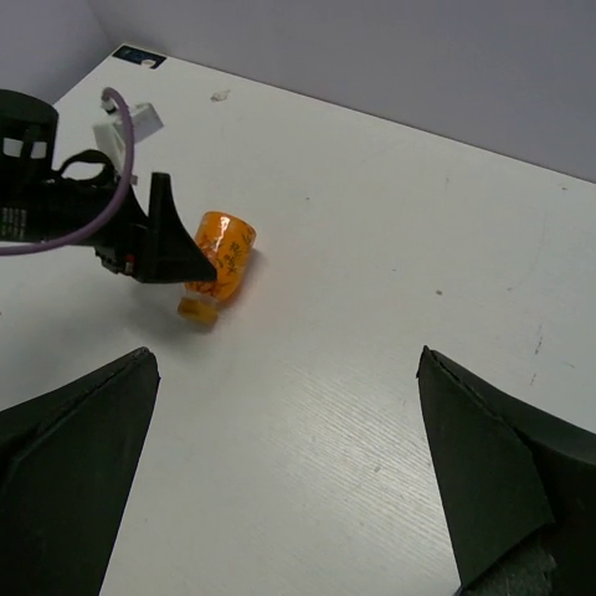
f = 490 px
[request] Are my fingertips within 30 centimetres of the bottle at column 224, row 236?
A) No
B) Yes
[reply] A)
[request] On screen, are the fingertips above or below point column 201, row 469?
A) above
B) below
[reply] A)
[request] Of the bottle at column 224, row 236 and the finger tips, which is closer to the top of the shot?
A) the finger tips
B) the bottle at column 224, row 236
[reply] B)
